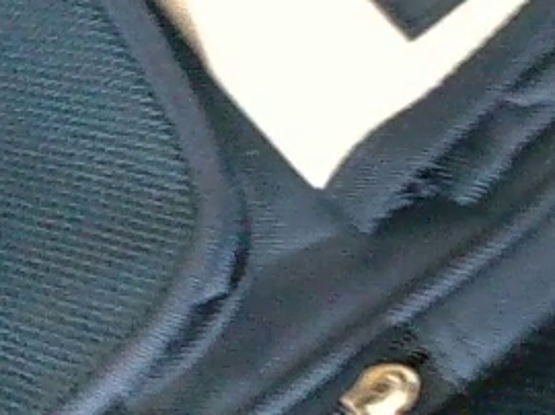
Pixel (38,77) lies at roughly 165mm from the camera.
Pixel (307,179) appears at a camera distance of 150mm.
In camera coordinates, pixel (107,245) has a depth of 151mm.
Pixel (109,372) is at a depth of 144mm.
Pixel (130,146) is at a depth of 154mm.
